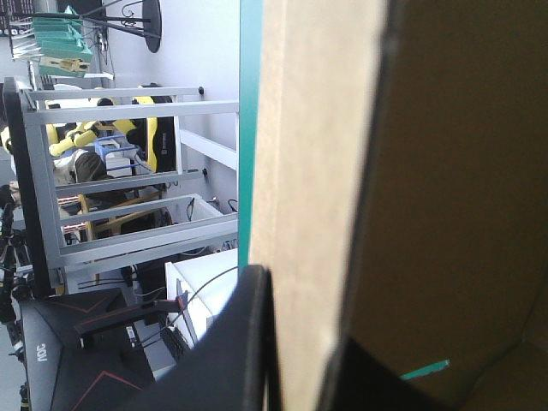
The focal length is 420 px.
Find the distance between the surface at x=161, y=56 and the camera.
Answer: About 2.8 meters.
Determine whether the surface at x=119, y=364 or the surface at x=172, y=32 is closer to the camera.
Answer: The surface at x=119, y=364.
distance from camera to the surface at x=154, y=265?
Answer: About 2.0 meters.
